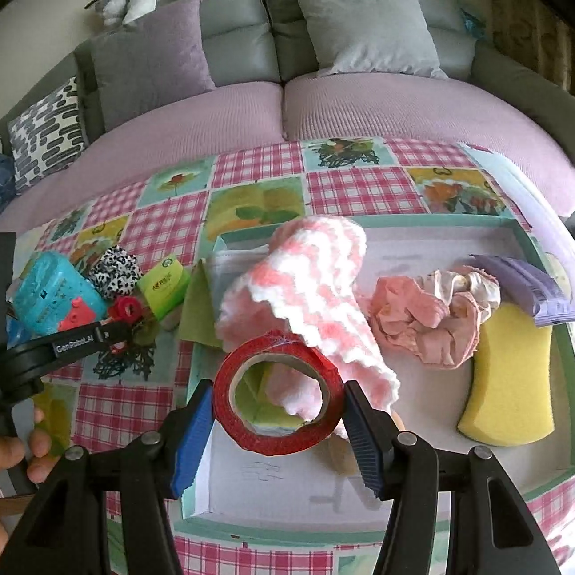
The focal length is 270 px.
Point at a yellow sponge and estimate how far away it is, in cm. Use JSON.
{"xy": [489, 420], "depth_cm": 11.7}
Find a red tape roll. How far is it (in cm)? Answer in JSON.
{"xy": [276, 345], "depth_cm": 11.7}
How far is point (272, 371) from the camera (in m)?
0.155
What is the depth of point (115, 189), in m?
0.392
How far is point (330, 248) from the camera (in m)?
0.121
